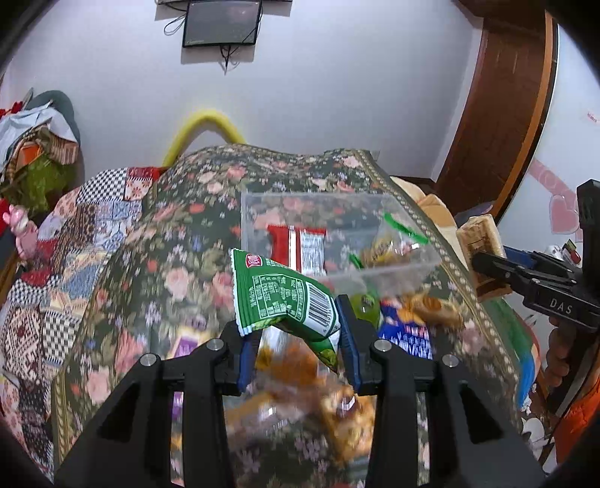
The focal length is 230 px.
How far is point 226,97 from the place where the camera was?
108.6cm

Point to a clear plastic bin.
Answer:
(338, 278)

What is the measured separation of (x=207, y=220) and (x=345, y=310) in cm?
31.3

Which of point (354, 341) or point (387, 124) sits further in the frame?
point (387, 124)

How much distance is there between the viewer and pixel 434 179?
80.13 inches

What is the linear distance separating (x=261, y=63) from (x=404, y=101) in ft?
3.650

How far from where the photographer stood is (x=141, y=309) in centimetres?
22.7

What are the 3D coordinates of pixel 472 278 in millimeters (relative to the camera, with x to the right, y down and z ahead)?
(150, 31, 160)

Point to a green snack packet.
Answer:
(283, 297)

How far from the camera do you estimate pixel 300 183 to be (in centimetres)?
49.0

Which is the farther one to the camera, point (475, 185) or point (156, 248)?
point (475, 185)

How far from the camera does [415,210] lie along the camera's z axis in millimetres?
475

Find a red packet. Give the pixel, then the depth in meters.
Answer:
[300, 248], 0.316 meters

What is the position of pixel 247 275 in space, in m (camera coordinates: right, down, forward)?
(-0.022, 0.013, 0.091)

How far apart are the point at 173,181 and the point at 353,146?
56.86 inches

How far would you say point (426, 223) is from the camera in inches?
17.32

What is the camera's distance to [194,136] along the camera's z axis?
116.9cm

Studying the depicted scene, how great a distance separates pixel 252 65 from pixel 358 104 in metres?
0.764

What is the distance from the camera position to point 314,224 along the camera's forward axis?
387 mm

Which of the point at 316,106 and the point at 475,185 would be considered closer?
the point at 316,106

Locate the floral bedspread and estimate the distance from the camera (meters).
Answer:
(180,270), 0.286 meters

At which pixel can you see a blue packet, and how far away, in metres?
(407, 334), 0.207 metres
